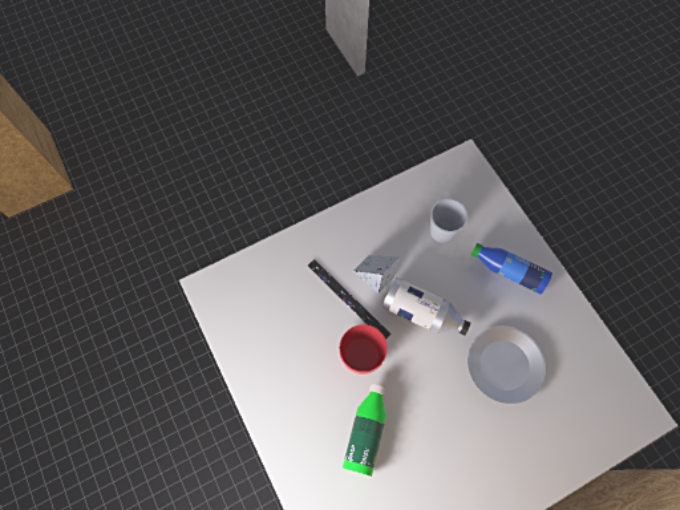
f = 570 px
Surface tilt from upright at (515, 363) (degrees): 90
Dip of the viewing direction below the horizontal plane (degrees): 69
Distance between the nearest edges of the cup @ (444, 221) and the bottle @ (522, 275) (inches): 1.8
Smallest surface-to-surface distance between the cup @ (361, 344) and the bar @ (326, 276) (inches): 0.6
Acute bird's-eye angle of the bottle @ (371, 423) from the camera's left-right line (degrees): 75
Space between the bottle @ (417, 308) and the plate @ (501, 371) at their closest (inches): 0.9
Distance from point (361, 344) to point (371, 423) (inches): 6.6
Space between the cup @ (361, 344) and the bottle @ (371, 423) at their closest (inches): 0.8
